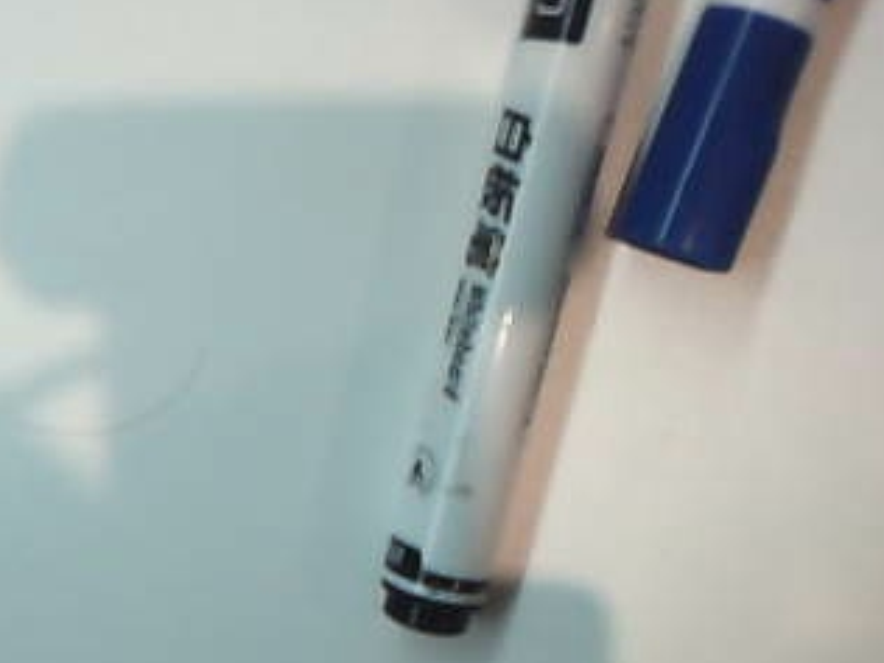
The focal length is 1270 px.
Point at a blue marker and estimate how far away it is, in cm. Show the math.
Location: (703, 166)
Endpoints: (703, 14), (807, 55)
Span in pixels = √((807 - 703)² + (55 - 14)²) = 112 px
True span ≈ 1.4 cm
Depth = focal length × true span / span in pixels = 1270 × 1.4 / 112 = 15.9 cm
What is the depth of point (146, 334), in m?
0.19
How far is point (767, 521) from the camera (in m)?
0.18
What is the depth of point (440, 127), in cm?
17.9
